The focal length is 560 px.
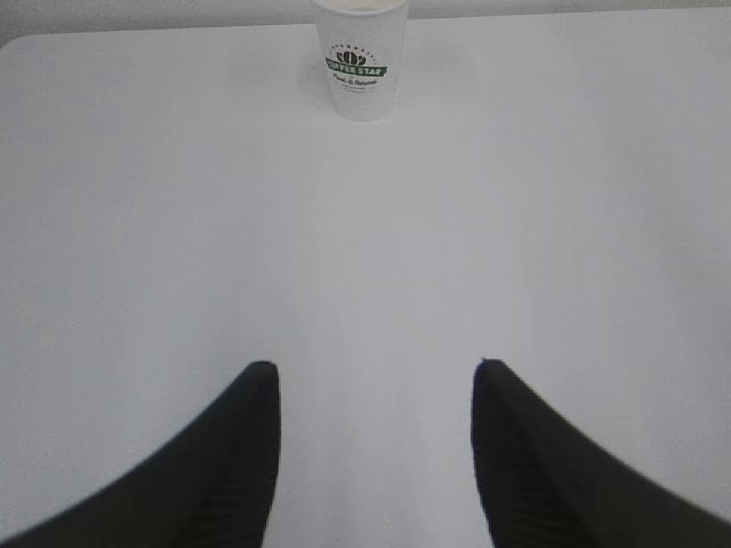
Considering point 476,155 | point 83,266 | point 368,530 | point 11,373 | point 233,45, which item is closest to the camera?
point 368,530

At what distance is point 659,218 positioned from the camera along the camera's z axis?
1.474ft

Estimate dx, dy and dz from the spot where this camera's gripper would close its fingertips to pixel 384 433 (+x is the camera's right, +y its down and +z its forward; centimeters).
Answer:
(0.9, 7.9, 23.1)

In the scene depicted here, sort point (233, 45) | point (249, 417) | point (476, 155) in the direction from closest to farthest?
point (249, 417)
point (476, 155)
point (233, 45)

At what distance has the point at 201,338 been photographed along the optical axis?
0.40m

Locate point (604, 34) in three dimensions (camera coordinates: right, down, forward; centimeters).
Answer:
(25.3, -23.4, 60.1)

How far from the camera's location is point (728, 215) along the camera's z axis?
0.45 m

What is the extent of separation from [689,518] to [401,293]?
13.68 inches

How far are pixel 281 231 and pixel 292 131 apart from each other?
0.12m

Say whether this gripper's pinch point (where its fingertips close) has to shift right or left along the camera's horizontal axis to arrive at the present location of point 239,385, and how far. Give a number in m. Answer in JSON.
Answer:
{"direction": "left", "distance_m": 0.026}

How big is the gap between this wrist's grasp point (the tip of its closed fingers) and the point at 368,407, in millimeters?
250

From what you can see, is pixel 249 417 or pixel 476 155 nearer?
pixel 249 417

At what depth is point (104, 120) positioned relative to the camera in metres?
0.54

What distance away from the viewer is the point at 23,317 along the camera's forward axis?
40.8 cm

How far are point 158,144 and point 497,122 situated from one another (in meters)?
0.31

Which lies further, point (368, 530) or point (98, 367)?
point (98, 367)

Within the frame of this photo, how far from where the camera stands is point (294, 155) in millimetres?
504

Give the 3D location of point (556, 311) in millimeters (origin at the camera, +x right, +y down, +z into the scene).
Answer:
(136, 40, 401)

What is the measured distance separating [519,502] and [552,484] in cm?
1.8

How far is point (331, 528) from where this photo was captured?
32.0 centimetres

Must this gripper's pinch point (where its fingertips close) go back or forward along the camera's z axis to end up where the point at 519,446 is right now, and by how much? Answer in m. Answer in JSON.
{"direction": "back", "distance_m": 0.032}

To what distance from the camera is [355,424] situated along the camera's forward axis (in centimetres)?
35.5

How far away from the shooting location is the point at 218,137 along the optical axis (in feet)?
1.71

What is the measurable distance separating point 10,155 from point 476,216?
0.42m

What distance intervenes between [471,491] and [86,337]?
0.913 ft

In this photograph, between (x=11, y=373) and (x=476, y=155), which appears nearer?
(x=11, y=373)

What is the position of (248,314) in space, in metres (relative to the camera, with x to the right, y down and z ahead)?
(-0.085, 0.043, 0.406)
